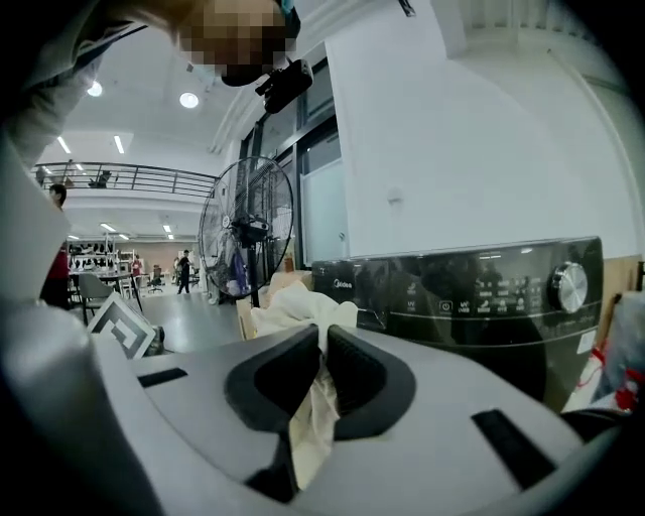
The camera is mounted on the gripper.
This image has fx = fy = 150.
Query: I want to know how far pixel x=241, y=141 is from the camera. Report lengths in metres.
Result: 3.803 m.
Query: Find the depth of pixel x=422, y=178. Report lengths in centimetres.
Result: 80.1 cm.
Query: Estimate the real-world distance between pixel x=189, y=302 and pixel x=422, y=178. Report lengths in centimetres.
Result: 439.1 cm.
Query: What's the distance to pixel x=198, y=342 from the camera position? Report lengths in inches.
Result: 48.5 in.
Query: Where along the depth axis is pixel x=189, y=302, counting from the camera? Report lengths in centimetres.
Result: 262.5 cm.
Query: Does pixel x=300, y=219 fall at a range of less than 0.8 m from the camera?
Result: No.
